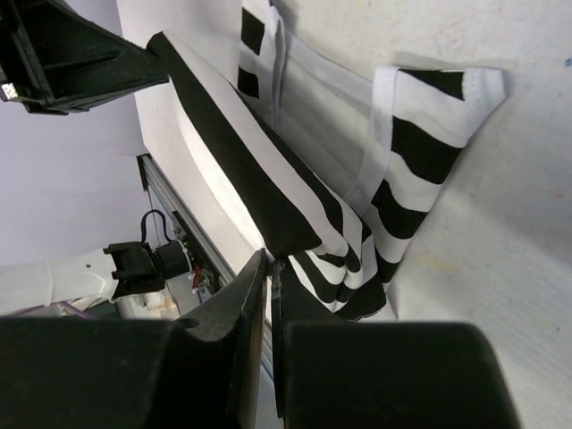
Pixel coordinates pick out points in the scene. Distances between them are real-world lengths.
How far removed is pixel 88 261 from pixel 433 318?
51.3 centimetres

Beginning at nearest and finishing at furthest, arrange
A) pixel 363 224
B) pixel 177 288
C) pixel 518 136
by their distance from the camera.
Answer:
pixel 518 136
pixel 363 224
pixel 177 288

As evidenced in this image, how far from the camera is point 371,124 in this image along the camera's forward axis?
0.19m

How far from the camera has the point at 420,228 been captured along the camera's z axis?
0.19 metres

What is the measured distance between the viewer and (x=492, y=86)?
13.5 centimetres

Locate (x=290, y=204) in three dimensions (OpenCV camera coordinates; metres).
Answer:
(0.002, -0.007, 0.149)

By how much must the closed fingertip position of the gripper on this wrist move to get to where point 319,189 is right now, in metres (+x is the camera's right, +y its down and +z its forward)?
(0.022, -0.032, 0.022)

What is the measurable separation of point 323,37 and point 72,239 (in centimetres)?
83.9

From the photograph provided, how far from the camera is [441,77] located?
0.482 feet

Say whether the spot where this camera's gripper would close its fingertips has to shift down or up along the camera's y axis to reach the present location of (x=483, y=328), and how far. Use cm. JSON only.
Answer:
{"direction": "down", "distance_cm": 3.8}

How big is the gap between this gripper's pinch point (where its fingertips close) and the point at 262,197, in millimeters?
27

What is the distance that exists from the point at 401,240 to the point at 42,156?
30.25 inches

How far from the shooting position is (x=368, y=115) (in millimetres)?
195

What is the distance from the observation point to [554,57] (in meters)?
0.12

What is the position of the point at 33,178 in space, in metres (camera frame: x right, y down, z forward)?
(-0.521, -0.086, 0.714)

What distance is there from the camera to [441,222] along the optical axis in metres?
0.18

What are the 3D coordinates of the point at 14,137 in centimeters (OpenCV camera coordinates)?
(-51.7, -15.7, 65.8)

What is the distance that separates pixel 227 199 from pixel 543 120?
0.13m

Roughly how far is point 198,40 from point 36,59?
6.63 inches

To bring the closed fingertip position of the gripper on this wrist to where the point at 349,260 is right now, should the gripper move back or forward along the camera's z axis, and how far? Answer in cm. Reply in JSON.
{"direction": "forward", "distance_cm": 2.7}

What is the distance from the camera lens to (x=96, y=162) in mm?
769

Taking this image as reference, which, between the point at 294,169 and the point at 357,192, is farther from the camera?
the point at 357,192

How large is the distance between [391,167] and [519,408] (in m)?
0.13

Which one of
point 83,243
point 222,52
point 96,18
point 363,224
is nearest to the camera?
point 363,224

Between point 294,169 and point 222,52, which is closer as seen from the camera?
point 294,169

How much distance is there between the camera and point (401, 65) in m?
0.17
